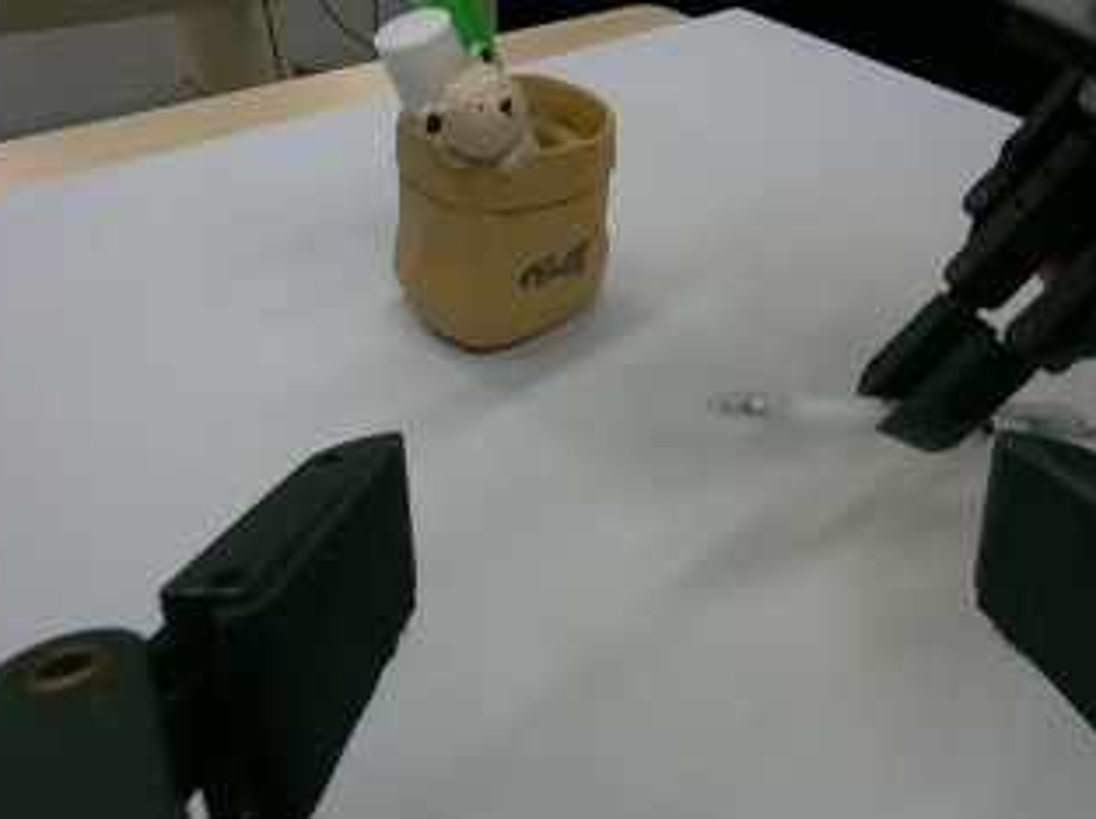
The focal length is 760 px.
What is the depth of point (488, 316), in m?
0.277
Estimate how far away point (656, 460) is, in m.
0.263
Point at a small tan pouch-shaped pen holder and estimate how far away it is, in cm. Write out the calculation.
Pixel: (498, 236)
Edge pixels: (402, 208), (605, 214)
Size in the image = √((605 - 402)² + (214 - 208)²) = 203 px
Physical size ≈ 7.3 cm
Distance from the camera = focal length · physical size / size in the image = 760 · 7.3 / 203 = 27.3 cm
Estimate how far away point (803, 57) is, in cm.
56.9
